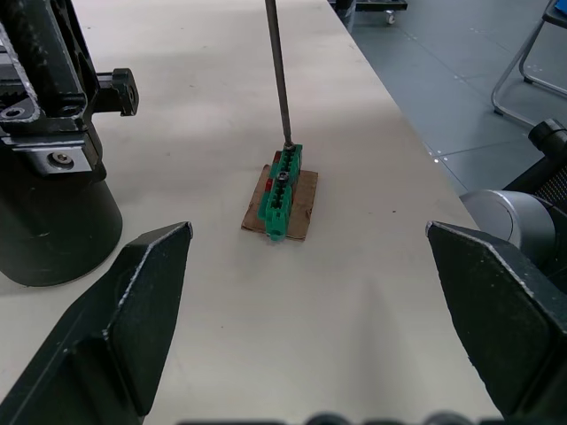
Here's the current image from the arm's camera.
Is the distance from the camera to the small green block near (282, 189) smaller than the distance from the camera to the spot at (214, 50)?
yes
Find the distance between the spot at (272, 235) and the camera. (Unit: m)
~0.137 m
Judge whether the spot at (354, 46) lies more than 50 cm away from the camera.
no
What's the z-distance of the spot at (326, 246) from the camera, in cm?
~13.9 cm
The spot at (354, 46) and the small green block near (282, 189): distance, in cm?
~17.2 cm
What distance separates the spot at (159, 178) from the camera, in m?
~0.161 m
